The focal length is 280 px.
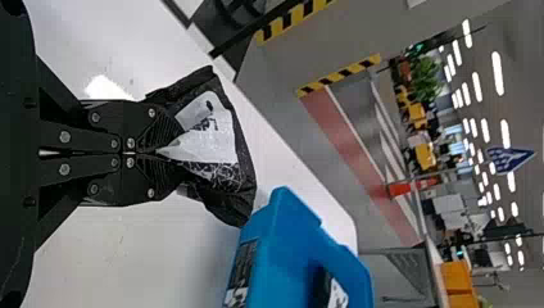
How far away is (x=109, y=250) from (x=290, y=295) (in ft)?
0.934

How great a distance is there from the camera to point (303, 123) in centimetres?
261.6

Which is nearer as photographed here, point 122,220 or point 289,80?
point 122,220

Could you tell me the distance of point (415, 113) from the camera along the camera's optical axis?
6.693 meters

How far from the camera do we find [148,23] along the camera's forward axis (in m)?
0.344

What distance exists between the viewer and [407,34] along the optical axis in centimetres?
208.7

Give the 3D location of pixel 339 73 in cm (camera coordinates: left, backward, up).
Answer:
(-58.3, -241.4, 69.0)

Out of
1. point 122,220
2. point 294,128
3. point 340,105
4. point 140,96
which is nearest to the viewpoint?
point 122,220

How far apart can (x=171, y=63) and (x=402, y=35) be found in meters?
2.211

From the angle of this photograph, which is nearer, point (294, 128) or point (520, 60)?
point (294, 128)

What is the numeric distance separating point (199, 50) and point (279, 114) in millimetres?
1856

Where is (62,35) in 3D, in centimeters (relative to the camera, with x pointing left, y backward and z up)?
(19.5, -25.5, 10.9)

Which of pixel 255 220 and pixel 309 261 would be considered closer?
pixel 255 220

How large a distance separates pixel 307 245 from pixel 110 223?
0.297 metres

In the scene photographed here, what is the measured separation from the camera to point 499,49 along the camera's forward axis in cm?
556.7

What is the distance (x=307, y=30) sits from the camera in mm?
2172

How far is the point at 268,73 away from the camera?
7.598ft

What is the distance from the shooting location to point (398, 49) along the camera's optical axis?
85.91 inches

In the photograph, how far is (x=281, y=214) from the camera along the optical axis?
0.387 metres

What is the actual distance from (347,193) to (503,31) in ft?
16.102

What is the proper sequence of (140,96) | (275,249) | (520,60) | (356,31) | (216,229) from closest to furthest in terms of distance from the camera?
(140,96), (216,229), (275,249), (356,31), (520,60)

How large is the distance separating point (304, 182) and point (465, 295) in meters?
1.916

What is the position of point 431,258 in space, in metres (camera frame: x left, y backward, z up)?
(-1.072, -1.852, -0.712)
